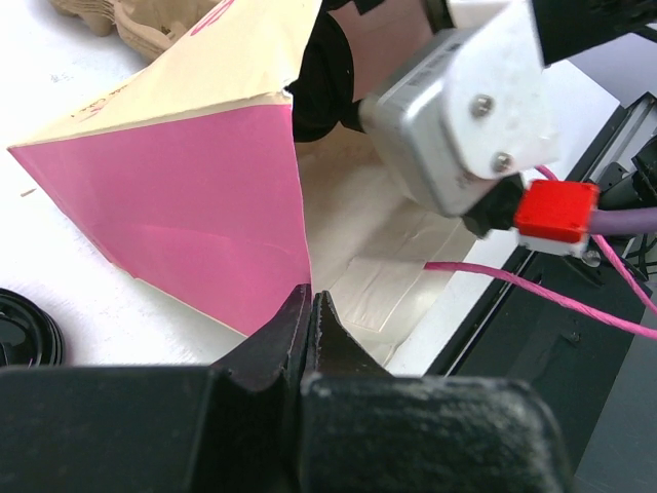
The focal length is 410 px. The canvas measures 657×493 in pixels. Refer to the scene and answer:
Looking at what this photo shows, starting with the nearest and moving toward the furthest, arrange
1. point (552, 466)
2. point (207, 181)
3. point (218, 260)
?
1. point (552, 466)
2. point (207, 181)
3. point (218, 260)

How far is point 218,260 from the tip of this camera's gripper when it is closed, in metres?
0.041

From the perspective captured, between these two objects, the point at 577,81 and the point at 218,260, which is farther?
the point at 577,81

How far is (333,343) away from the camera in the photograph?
91 mm

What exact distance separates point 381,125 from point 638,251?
0.538 m

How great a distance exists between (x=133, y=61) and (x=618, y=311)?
23.16 inches

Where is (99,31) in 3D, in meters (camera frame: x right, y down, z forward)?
(-0.233, -0.225, 0.408)

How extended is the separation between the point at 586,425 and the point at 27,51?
2.111 feet

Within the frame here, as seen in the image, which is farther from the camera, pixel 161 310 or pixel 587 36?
pixel 161 310

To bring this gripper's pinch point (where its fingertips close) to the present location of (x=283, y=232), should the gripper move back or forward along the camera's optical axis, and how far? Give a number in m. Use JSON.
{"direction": "back", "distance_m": 0.028}

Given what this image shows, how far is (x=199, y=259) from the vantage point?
0.169 meters

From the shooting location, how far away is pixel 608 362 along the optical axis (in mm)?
412

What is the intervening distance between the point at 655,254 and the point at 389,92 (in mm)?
547

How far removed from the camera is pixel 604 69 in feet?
2.151

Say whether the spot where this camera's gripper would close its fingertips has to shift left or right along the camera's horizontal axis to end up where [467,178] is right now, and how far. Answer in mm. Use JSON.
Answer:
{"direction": "right", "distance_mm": 43}

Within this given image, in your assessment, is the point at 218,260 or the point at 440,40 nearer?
the point at 440,40

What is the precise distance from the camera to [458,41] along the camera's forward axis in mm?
102

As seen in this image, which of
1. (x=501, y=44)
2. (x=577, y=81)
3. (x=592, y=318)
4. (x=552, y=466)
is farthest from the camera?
(x=577, y=81)

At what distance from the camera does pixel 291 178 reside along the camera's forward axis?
0.105 metres

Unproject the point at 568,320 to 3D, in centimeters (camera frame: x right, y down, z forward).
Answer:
(25.4, 7.3, 42.0)

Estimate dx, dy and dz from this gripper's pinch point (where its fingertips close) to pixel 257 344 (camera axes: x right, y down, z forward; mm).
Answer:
(-11, 4, -59)

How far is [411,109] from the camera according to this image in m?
0.098

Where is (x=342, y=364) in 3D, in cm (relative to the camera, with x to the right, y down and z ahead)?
(0.3, 2.2, 8.0)

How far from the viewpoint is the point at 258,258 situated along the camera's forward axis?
14.0 cm

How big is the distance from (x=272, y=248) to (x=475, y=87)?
2.92 inches

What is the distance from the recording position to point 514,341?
392mm

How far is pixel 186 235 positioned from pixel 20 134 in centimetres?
30.1
